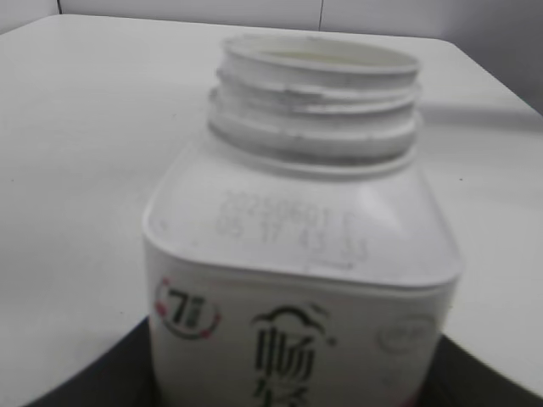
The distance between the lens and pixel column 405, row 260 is 220 mm.
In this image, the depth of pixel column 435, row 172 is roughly 288 mm.
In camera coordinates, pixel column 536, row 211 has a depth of 254 mm.
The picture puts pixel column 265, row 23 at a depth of 630 mm.
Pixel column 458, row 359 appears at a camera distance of 79 mm.
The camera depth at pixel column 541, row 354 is 168 mm.
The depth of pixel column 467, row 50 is 628 mm.
